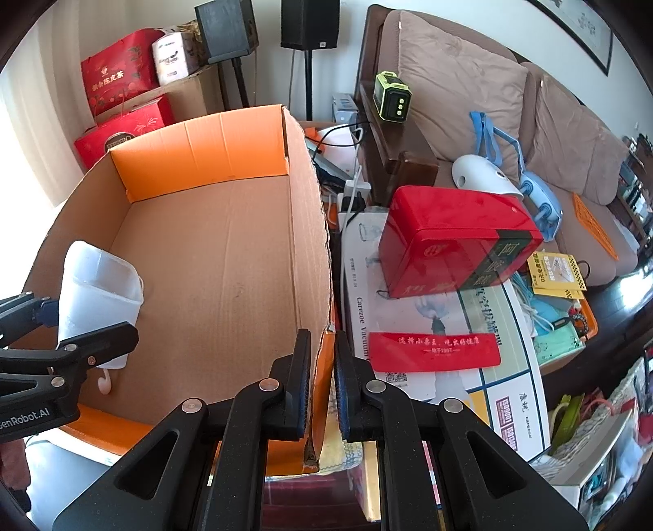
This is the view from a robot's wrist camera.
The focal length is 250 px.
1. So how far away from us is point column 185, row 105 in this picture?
20.4 inches.
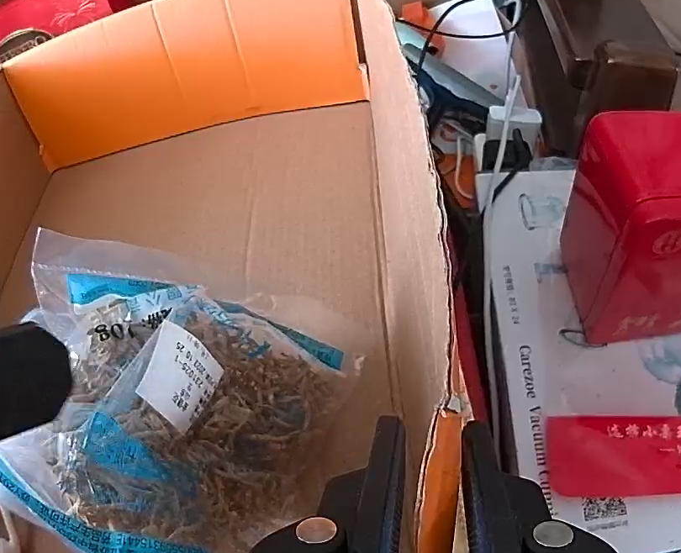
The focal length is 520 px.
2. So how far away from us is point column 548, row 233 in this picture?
12.9 inches.
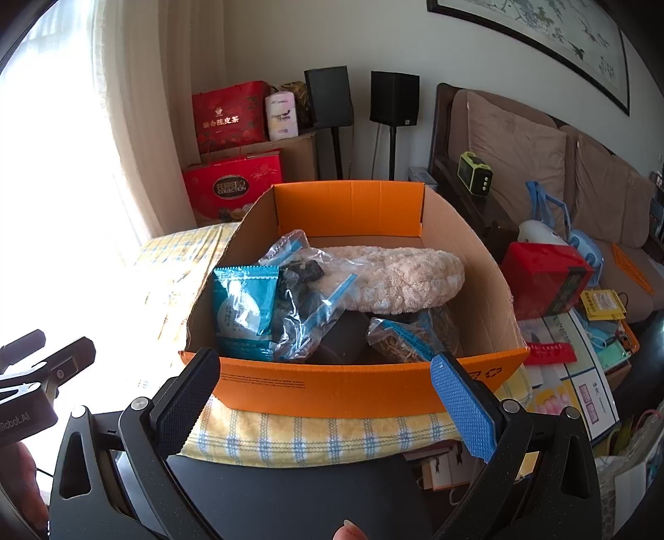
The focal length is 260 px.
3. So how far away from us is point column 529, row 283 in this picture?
11.8 inches.
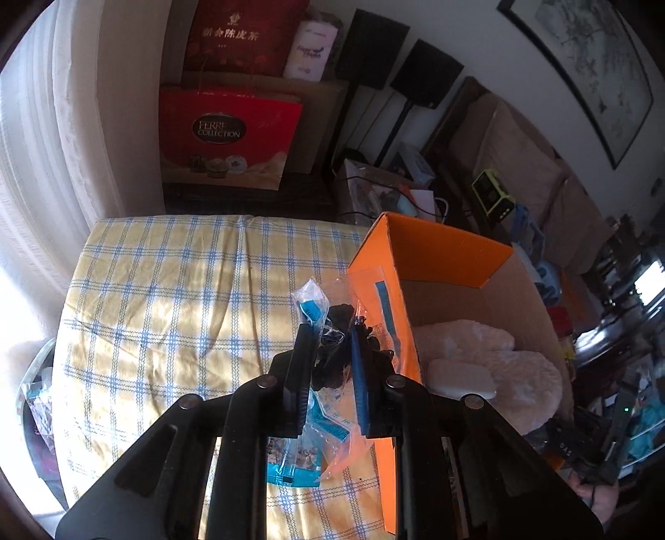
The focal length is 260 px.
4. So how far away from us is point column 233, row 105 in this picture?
15.9 inches.
